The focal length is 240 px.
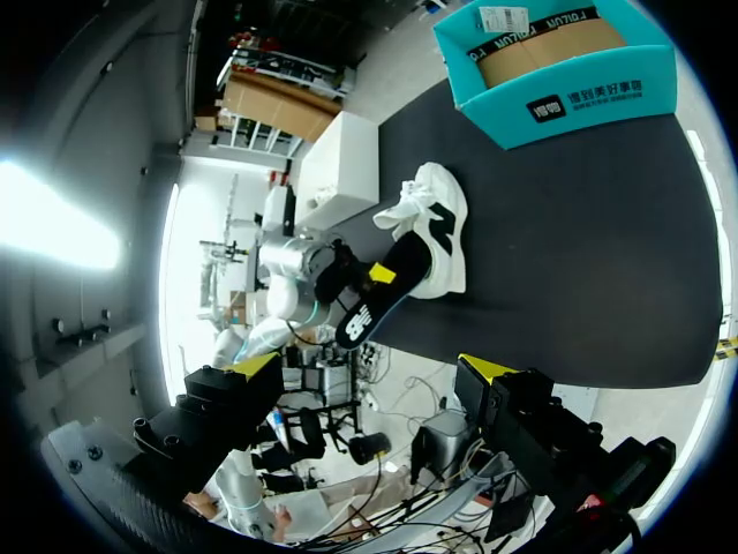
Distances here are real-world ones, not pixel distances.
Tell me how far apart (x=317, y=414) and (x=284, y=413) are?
485mm

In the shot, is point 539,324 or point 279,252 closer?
point 539,324

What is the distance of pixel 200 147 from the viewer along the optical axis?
12.422ft

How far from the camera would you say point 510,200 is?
0.37 m

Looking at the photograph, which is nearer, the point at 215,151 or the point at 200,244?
the point at 200,244

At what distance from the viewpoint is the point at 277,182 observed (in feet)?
15.77

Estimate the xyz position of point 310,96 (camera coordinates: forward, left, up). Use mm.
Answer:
(2725, 849, 2485)

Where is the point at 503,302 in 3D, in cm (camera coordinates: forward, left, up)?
(38.0, -23.1, -5.3)

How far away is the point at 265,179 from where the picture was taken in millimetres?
4736

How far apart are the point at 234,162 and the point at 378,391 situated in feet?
16.55

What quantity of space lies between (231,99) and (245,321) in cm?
367.2

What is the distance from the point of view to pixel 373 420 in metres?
1.88

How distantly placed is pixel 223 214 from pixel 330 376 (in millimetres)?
4062

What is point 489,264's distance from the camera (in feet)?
1.34

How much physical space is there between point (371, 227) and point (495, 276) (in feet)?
1.39

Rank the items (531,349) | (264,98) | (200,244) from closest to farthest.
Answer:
(531,349) < (200,244) < (264,98)

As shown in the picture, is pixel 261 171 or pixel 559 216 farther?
pixel 261 171

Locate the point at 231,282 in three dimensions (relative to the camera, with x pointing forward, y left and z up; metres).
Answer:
(4.022, 2.595, -0.180)

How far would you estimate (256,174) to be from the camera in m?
4.62

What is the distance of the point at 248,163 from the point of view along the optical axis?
438.8 cm

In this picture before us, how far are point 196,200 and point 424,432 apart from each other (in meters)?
5.32

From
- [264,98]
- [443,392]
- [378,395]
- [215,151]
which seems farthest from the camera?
[215,151]

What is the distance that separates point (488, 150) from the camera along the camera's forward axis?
0.40m
